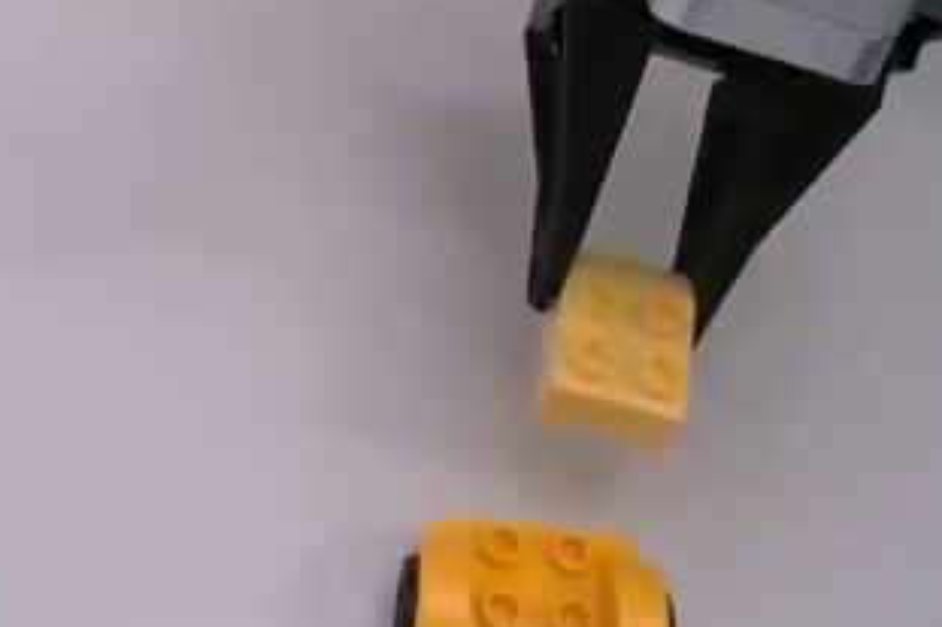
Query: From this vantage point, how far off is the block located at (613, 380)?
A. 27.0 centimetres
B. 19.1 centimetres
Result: A
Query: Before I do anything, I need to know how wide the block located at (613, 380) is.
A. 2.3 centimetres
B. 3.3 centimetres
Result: B
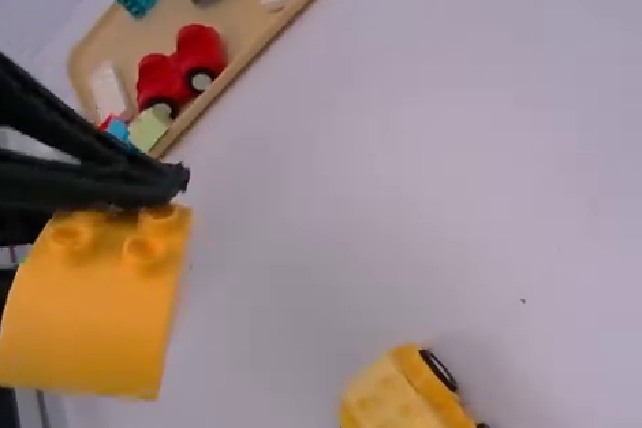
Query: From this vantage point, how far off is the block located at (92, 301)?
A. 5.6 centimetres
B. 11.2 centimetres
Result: B
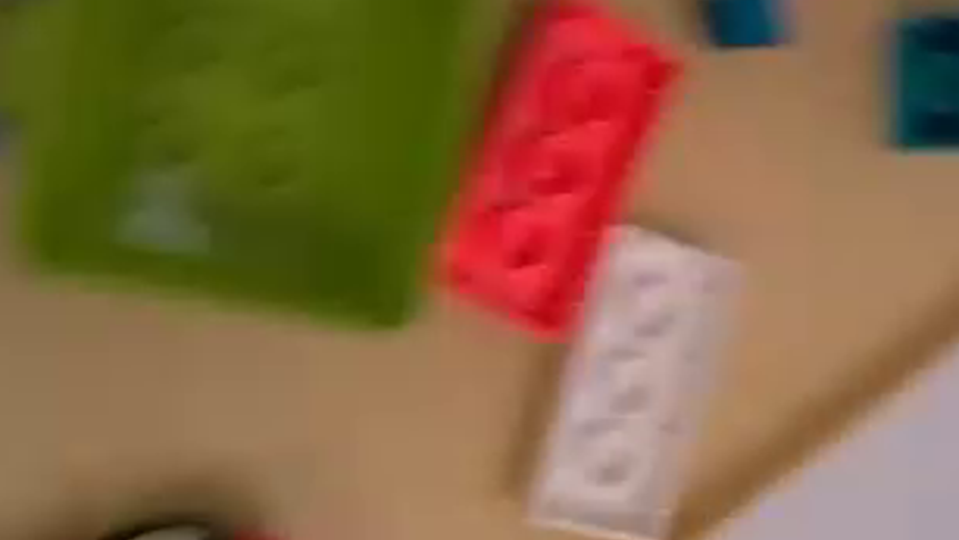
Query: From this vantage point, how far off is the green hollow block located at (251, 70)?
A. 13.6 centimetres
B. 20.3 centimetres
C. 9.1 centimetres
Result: B
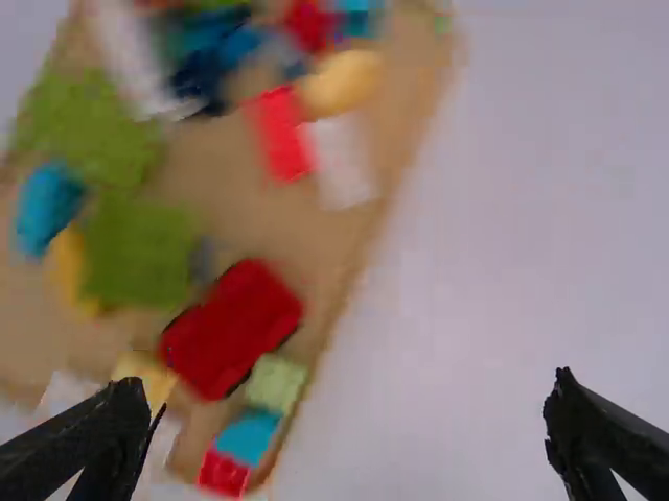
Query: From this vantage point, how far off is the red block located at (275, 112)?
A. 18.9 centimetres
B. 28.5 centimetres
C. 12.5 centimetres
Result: B
